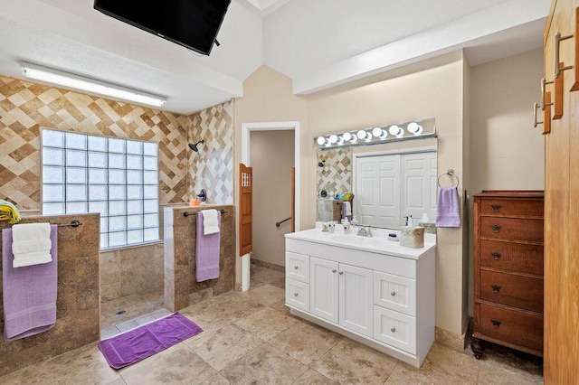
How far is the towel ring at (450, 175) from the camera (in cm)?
230.9
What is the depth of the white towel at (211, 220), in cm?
320.1
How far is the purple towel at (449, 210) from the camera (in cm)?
228.3
